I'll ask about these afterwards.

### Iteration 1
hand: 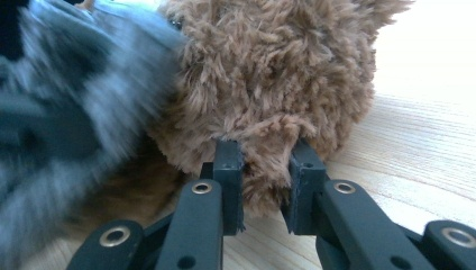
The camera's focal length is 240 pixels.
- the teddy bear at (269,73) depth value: 8.0 cm

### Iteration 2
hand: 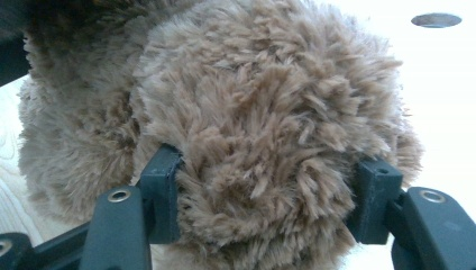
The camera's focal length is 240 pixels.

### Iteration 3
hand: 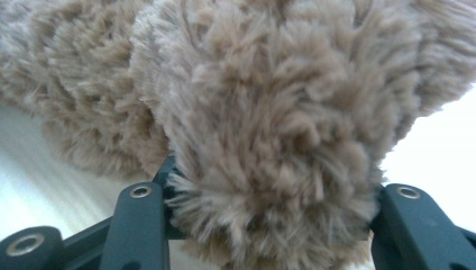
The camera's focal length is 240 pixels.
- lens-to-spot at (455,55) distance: 6.5 cm
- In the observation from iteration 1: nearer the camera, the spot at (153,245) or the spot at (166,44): the spot at (153,245)
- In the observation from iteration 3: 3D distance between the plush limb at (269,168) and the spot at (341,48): 3.8 cm
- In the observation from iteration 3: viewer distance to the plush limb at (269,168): 6.6 cm
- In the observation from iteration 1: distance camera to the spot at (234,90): 8.2 cm
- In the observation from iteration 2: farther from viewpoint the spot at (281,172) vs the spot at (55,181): the spot at (55,181)
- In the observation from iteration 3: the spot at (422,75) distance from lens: 6.6 cm
